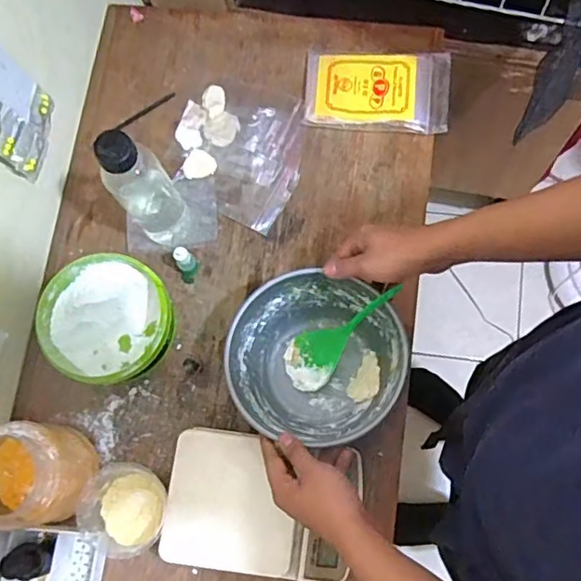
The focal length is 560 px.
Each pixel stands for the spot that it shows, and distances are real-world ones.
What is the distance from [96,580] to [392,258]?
50.4 centimetres

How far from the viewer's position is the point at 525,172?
4.060 ft

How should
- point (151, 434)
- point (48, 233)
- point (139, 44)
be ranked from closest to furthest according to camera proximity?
point (151, 434), point (48, 233), point (139, 44)

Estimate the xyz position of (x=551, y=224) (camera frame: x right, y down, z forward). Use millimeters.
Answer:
(219, -54, 464)

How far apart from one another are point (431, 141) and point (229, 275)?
329 millimetres

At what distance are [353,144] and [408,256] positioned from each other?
29.9cm

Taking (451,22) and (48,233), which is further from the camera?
(451,22)

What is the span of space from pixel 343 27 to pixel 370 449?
58.8cm

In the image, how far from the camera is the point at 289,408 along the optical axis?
682 millimetres

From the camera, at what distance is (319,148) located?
784 millimetres

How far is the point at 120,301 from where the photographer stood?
2.345ft

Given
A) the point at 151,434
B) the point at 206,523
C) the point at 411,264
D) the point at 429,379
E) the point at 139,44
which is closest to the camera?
the point at 411,264

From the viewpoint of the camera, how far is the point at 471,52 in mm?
918

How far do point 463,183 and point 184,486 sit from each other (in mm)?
964

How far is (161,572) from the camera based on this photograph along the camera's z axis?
63.7 centimetres

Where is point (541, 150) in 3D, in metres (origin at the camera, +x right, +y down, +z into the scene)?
(0.519, -0.285, 1.159)

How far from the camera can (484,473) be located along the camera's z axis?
43.4cm

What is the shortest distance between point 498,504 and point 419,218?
428mm

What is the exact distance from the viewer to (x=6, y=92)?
63.4 cm

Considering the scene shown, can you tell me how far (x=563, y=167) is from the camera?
1.470 metres

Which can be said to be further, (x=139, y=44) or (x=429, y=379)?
(x=429, y=379)

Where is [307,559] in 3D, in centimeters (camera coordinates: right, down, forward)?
(2.0, 30.4, 60.1)

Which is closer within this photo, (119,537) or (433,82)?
(119,537)
